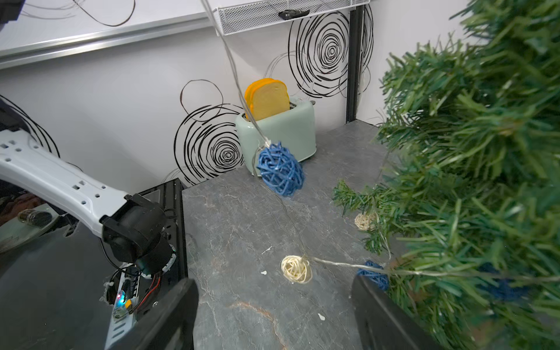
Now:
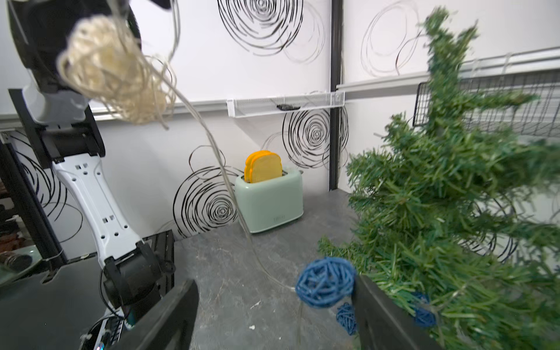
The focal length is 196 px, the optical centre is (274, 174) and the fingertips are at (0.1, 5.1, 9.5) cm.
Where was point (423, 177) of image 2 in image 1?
[556, 75]
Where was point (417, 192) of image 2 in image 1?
[540, 107]
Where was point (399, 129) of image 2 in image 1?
out of view
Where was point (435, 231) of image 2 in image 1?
[558, 183]
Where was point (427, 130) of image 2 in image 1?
out of view
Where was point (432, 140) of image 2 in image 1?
out of view
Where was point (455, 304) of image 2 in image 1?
out of view
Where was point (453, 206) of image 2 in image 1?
out of view
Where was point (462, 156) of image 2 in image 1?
out of view
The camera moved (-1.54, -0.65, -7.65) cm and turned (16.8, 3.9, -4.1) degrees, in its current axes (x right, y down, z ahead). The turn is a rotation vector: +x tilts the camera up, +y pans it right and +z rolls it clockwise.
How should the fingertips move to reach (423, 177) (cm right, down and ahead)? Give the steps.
In image 1: (556, 75)
Lens distortion: small
With the camera's turn undone = (556, 75) rotated by (-16.8, -3.9, 4.1) degrees = (503, 161)
Parallax in x = 503 − 423 = 80 px
Pixels from centre = 503 − 274 = 229 px
Depth = (focal length × move right − pixels from centre × move ahead) / parallax = (196 × (-1.54) − 229 × (-7.65)) / 80 = (-301.84 − (-1751.85)) / 80 = 1450.01 / 80 = 18.1 cm
Right of the camera = (x − centre x) × depth / focal length = (423 − 274) × 18.1 / 196 = 13.8 cm
Down from the camera = (y − centre y) × depth / focal length = (177 − 174) × 18.1 / 196 = 0.3 cm
Offset = (right, down, depth) − fingertips = (13.8, 0.3, 18.1) − (0.1, 5.1, 9.5) = (13.7, -4.8, 8.6) cm
Would the fingertips close on that exact spot? no
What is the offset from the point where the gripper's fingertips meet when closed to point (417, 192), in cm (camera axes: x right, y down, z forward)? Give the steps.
In image 1: (540, 107)
Lens distortion: small
With the camera's turn undone = (540, 107) rotated by (-16.8, -3.9, 4.1) degrees = (498, 186)
Parallax in x = 498 − 417 = 81 px
Pixels from centre = 498 − 274 = 224 px
Depth = (focal length × move right − pixels from centre × move ahead) / parallax = (196 × (-1.54) − 224 × (-7.65)) / 81 = (-301.84 − (-1713.6)) / 81 = 1411.76 / 81 = 17.4 cm
Right of the camera = (x − centre x) × depth / focal length = (417 − 274) × 17.4 / 196 = 12.7 cm
Down from the camera = (y − centre y) × depth / focal length = (192 − 174) × 17.4 / 196 = 1.6 cm
Offset = (right, down, depth) − fingertips = (12.7, 1.6, 17.4) − (0.1, 5.1, 9.5) = (12.6, -3.5, 7.9) cm
Would the fingertips close on that exact spot? no
